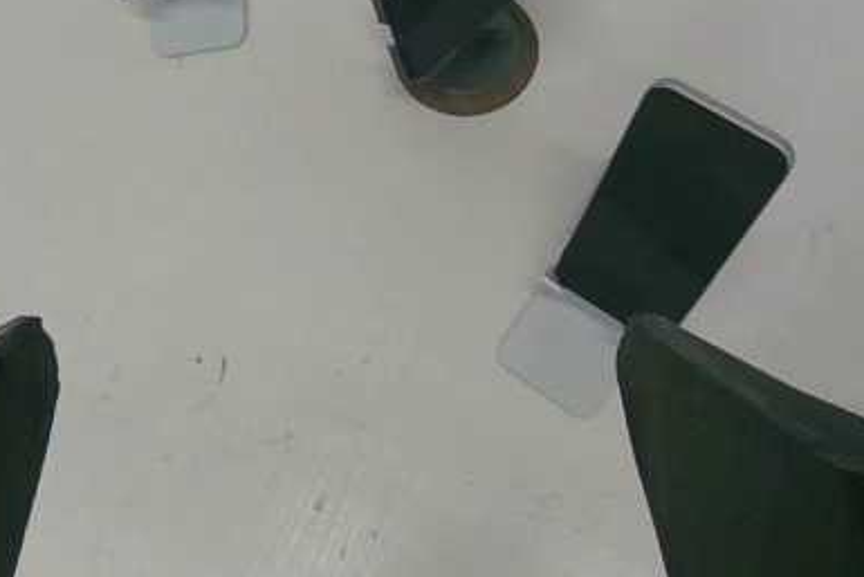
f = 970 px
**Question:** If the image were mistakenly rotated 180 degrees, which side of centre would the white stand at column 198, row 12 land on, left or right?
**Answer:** right

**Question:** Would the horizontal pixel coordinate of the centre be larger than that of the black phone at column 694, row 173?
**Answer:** no

